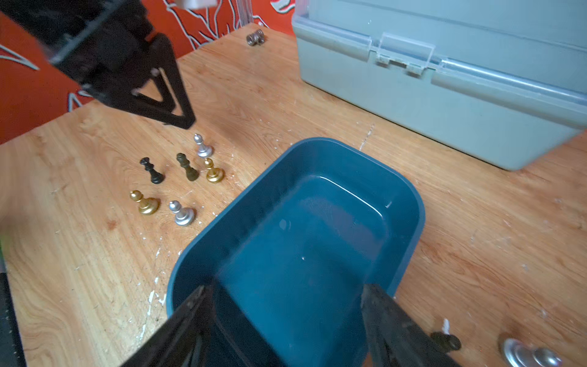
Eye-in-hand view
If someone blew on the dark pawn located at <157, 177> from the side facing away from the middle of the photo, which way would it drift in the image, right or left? Right
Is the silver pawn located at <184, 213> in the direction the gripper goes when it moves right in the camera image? No
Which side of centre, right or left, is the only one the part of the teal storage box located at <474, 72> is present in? Right
